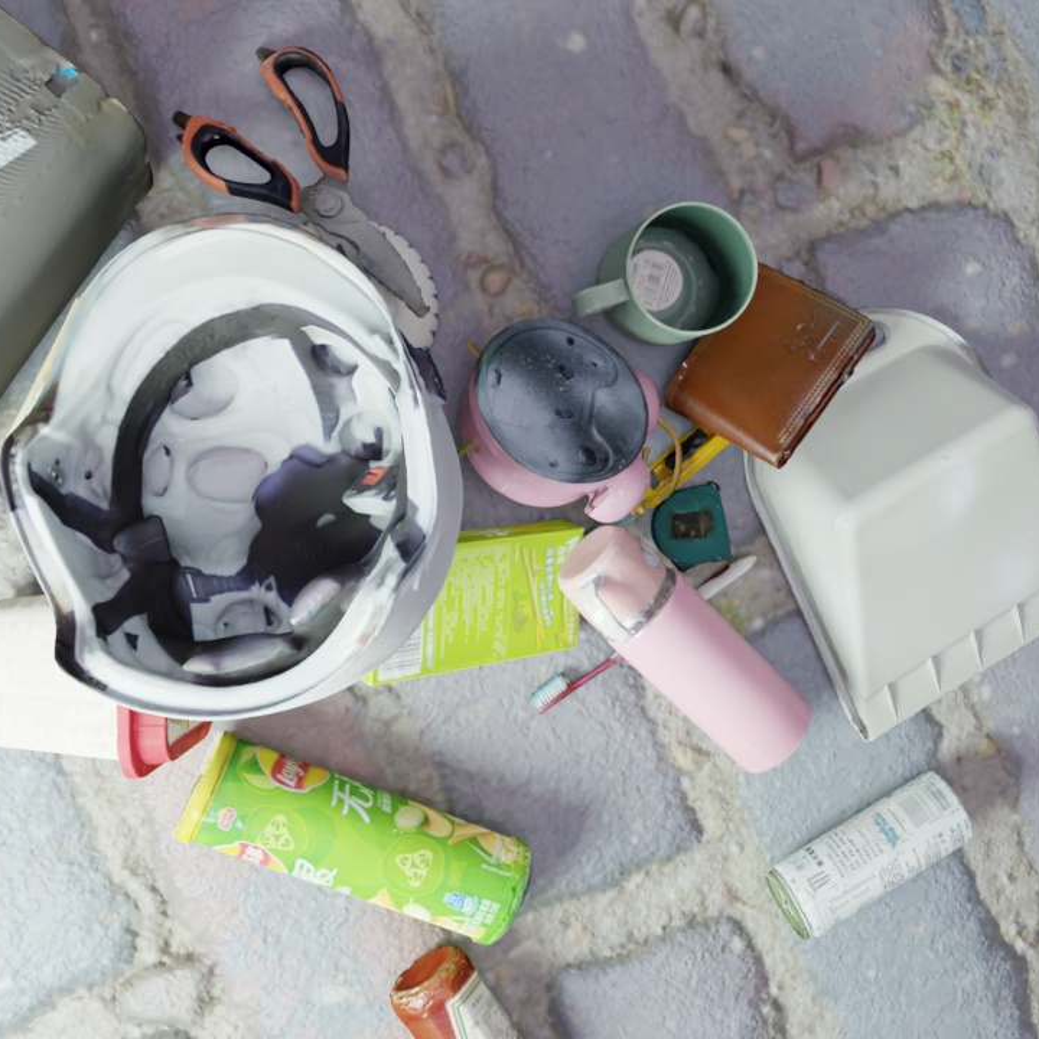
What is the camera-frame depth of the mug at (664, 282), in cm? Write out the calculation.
Edges: (574, 295), (753, 293)
Actual size across the view ≈ 11.6 cm
Size in pixels = √((753 − 574)² + (295 − 293)²) = 179 px
Focal length ≈ 1320 px
Distance from the camera = focal length × actual size ÷ size in pixels = 1320 × 11.6 ÷ 179 = 85.5 cm
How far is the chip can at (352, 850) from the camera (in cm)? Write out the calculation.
Edges: (196, 782), (522, 900)
Actual size across the view ≈ 22.3 cm
Size in pixels = √((522 − 196)² + (900 − 782)²) = 347 px
Distance from the camera = focal length × actual size ÷ size in pixels = 1320 × 22.3 ÷ 347 = 84.8 cm
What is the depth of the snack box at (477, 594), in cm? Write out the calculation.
Edges: (363, 679), (578, 637)
Actual size across the view ≈ 14.0 cm
Size in pixels = √((578 − 363)² + (679 − 637)²) = 219 px
Distance from the camera = focal length × actual size ÷ size in pixels = 1320 × 14.0 ÷ 219 = 84.4 cm
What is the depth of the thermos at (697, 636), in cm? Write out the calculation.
Edges: (583, 536), (804, 738)
Actual size across the view ≈ 19.8 cm
Size in pixels = √((804 − 583)² + (738 − 536)²) = 299 px
Distance from the camera = focal length × actual size ÷ size in pixels = 1320 × 19.8 ÷ 299 = 87.4 cm
